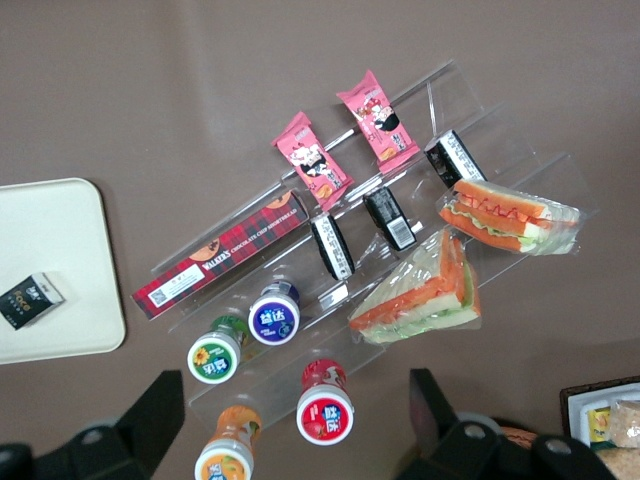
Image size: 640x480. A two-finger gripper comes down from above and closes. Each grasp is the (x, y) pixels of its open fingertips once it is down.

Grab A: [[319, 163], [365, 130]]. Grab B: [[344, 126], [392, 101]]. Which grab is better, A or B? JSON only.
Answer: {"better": "B", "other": "finger_hits_object"}

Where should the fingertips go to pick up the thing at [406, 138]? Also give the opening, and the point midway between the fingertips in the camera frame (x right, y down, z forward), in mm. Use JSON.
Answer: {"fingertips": [[353, 139], [396, 111]], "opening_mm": 70, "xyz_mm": [70, -158, 526]}

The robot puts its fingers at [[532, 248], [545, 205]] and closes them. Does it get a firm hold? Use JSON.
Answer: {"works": false, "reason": "too_narrow"}

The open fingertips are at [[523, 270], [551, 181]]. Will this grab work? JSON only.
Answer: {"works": true}

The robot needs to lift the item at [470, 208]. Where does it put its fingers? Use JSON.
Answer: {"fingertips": [[526, 264], [551, 189]]}

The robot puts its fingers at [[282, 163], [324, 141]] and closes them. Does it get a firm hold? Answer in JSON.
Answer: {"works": true}

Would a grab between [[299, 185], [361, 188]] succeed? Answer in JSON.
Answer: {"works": false, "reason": "slips"}

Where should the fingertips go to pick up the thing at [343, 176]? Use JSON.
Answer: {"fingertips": [[281, 164], [343, 162]]}

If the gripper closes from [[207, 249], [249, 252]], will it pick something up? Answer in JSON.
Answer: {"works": false, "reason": "too_narrow"}

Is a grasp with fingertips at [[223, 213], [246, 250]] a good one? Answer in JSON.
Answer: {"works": false, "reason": "finger_hits_object"}

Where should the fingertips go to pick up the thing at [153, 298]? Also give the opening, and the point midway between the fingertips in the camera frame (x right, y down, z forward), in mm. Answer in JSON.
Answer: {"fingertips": [[212, 232], [239, 272]], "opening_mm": 63, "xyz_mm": [-128, 15, 506]}

